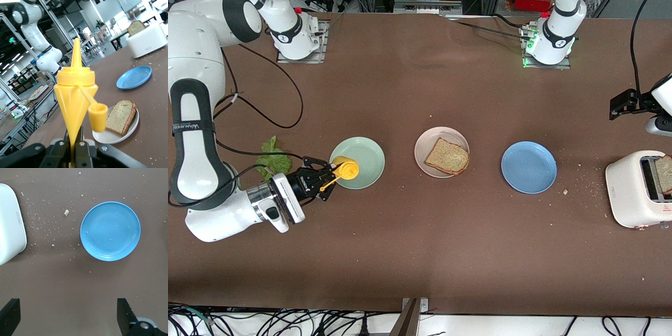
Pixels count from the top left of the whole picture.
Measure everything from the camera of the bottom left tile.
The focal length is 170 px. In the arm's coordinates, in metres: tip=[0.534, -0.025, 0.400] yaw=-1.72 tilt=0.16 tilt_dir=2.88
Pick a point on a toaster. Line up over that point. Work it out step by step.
Toaster: pixel (2, 220)
Spot straight below the gripper: (78, 228)
Error right in the picture ≈ -0.186 m
Error up in the picture ≈ 0.049 m
Picture right, in the arm's axes = (cos(yaw), sin(yaw)) = (cos(-1.72), sin(-1.72)) = (-0.149, -0.989)
Picture up, in the arm's axes = (-sin(yaw), cos(yaw)) = (0.989, -0.149)
Move = error right × picture right + error up × picture up = -0.186 × (-0.149, -0.989) + 0.049 × (0.989, -0.149) = (0.076, 0.177) m
Goal = tip + move = (0.534, -0.025) + (0.076, 0.177) = (0.610, 0.152) m
Distance to move = √(0.076² + 0.177²) = 0.193 m
Lined up to begin with (within 0.02 m)? 0.193 ≥ 0.02, so no
